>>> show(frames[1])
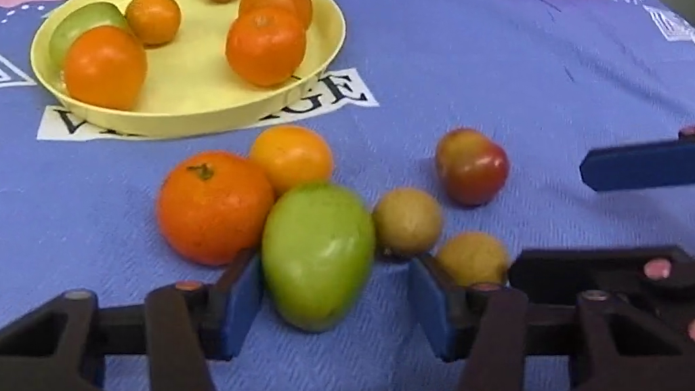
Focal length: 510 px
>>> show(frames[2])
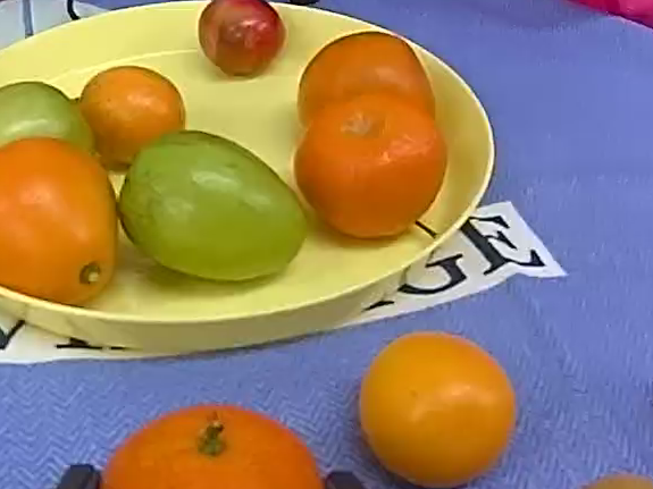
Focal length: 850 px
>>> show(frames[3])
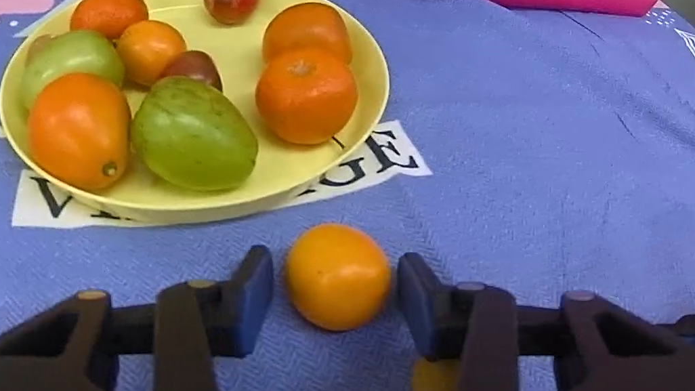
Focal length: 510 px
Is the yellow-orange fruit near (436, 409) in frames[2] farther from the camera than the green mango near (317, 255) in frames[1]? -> yes
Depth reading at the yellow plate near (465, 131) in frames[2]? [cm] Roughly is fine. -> 25 centimetres
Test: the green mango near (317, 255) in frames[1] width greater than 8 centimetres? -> no
